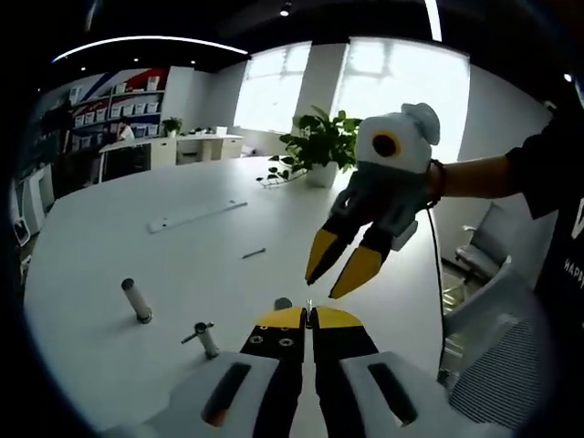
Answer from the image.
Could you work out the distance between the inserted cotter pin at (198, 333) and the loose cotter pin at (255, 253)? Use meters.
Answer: 0.231 meters
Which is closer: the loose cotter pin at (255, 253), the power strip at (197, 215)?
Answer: the loose cotter pin
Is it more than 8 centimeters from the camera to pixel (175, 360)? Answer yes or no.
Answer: yes
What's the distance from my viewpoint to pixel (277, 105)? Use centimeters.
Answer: 314.6 centimeters
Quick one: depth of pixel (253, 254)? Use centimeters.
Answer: 35.8 centimeters
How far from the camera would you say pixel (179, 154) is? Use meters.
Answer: 3.487 meters
